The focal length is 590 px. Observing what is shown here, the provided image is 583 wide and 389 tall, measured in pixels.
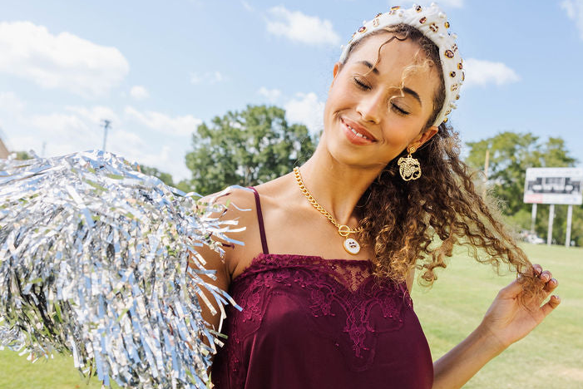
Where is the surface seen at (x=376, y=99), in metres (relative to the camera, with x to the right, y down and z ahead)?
(0.21, -0.23, 1.44)

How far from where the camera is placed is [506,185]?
62890 millimetres

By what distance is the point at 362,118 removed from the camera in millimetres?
1443

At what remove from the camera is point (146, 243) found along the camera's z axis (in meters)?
0.94

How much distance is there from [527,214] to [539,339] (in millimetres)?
56765

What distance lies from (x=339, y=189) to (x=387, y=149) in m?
0.19

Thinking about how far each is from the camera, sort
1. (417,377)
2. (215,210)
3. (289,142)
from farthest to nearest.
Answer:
(289,142) → (417,377) → (215,210)

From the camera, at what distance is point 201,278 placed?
1136mm

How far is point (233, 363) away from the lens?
126 cm

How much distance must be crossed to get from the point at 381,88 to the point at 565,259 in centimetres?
2345

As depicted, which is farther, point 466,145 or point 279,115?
point 279,115

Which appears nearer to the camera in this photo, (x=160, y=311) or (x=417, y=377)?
(x=160, y=311)

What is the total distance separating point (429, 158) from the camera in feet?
5.90

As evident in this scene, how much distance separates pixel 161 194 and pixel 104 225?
4.3 inches

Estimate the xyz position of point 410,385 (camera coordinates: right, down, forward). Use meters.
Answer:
(0.28, 0.45, 1.37)

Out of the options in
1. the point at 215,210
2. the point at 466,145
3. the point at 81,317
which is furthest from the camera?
the point at 466,145

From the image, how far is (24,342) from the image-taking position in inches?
39.9

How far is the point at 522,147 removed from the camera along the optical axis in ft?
209

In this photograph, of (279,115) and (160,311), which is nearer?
(160,311)

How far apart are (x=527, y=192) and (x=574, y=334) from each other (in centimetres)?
5167

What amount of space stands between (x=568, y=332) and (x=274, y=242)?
7776mm

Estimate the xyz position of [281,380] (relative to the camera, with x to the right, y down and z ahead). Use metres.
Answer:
(-0.02, 0.39, 1.24)

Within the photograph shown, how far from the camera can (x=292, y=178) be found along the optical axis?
5.33 feet
